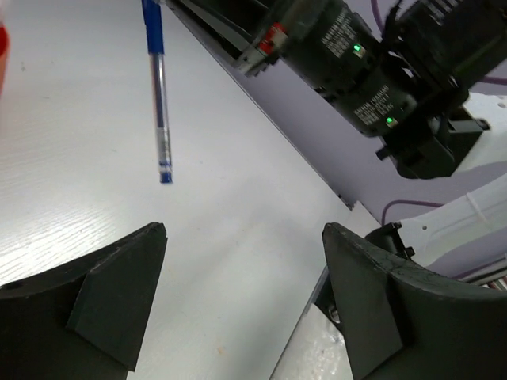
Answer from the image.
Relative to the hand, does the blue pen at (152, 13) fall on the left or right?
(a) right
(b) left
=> (b)
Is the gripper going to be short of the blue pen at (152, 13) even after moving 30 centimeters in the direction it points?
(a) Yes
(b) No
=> (b)
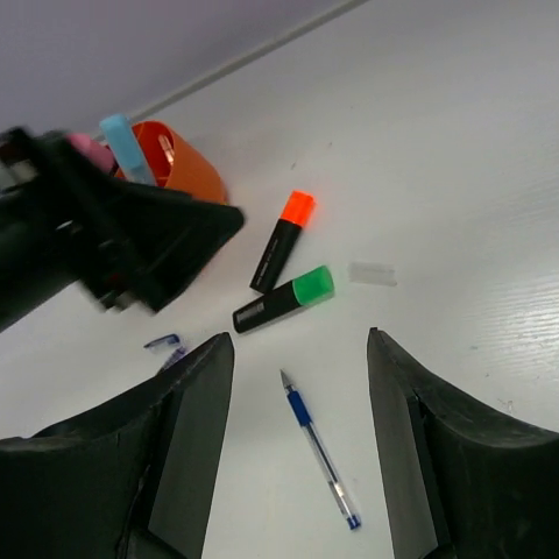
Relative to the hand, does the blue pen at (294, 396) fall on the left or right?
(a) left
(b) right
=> (a)
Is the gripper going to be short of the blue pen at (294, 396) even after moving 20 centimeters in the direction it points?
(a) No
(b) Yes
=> (a)
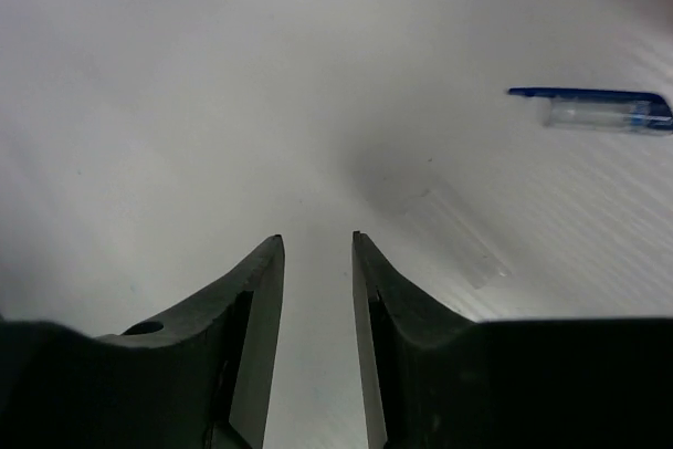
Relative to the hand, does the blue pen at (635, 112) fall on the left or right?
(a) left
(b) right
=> (b)
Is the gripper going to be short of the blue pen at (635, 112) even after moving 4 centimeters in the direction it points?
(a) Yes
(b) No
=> (b)
